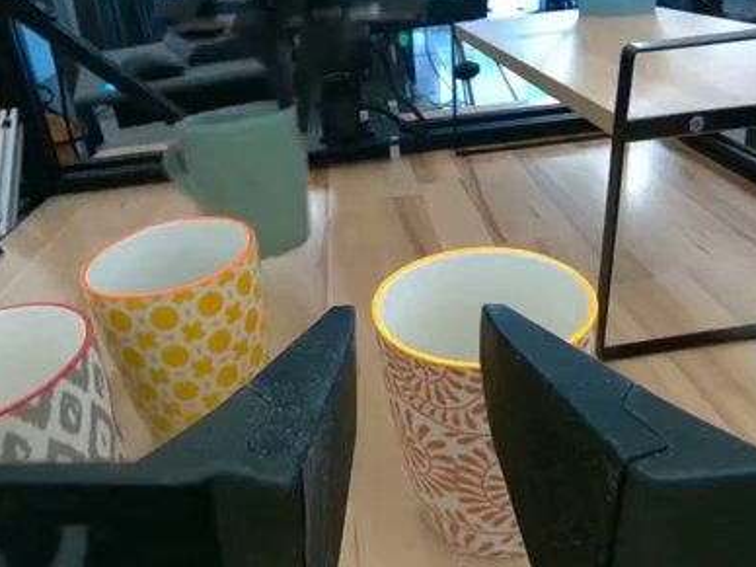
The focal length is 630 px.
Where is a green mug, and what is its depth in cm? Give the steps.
Pixel: (234, 160)
Opposite edges: (190, 194), (306, 170)
Span in the image = √((306 − 190)² + (194 − 170)²) = 118 px
Actual span ≈ 8.1 cm
Depth = focal length × actual span ÷ span in the image = 630 × 8.1 ÷ 118 = 43.2 cm
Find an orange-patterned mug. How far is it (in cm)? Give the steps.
Pixel: (433, 295)
Opposite edges: (423, 508), (503, 248)
Span in the image = √((503 − 423)² + (508 − 248)²) = 272 px
Actual span ≈ 11.5 cm
Depth = focal length × actual span ÷ span in the image = 630 × 11.5 ÷ 272 = 26.6 cm
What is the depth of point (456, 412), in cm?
21.8
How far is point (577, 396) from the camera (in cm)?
7.1
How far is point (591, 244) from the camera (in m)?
0.498
